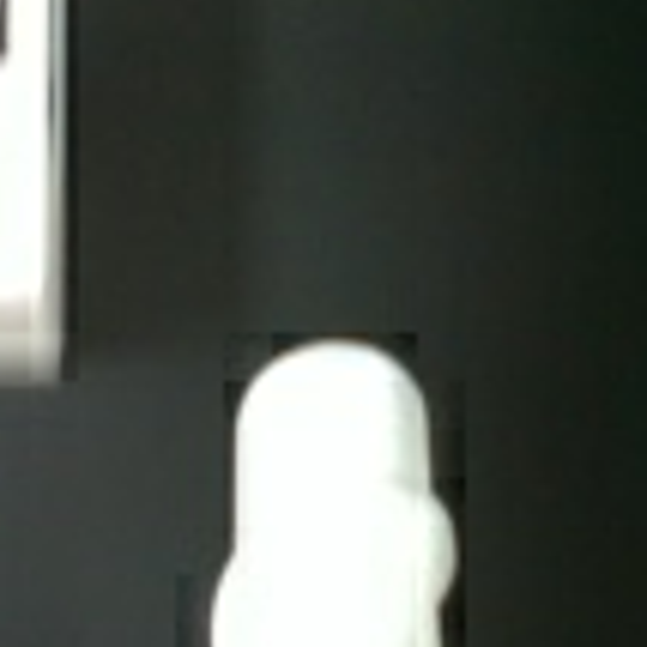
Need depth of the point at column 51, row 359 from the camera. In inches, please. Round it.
About 6 inches
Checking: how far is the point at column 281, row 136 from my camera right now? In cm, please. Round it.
About 18 centimeters
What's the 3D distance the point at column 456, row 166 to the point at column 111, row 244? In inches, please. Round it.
About 3 inches
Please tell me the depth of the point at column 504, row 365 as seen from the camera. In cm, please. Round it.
About 18 centimeters
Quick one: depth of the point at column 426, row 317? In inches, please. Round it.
About 7 inches
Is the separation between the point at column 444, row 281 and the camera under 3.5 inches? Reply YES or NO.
NO
